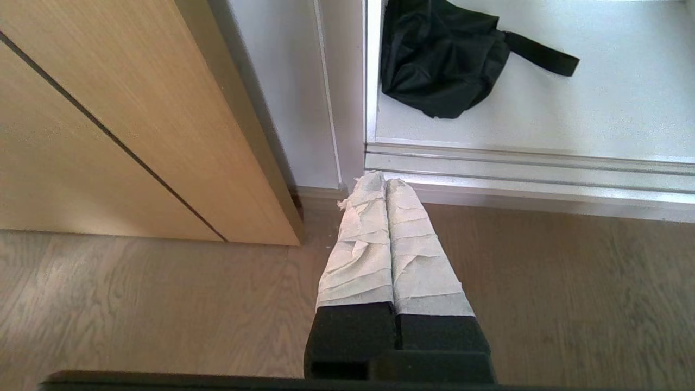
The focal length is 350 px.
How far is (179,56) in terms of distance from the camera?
0.933 feet

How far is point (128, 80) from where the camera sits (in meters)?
0.313

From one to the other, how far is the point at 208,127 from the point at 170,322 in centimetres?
49.4

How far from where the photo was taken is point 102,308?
704mm

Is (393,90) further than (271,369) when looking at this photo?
Yes

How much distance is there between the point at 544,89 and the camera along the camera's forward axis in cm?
81.4

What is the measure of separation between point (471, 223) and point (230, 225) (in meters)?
0.497

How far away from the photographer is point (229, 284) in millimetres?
719

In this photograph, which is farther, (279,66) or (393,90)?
(393,90)

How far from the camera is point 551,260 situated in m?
0.727

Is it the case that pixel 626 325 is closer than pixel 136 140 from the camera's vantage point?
No

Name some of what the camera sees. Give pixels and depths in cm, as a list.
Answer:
- black pouch (440,60): 75.3 cm
- light wood cabinet (108,125): 37.9 cm

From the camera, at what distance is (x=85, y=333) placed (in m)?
0.685

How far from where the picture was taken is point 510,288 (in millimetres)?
705

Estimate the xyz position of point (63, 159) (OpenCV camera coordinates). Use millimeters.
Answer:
(-368, -53, 453)

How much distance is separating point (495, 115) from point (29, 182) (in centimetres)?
86.9

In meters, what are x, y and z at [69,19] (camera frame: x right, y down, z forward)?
(-0.207, -0.135, 0.260)

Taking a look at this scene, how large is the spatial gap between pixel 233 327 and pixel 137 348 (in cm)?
18.6
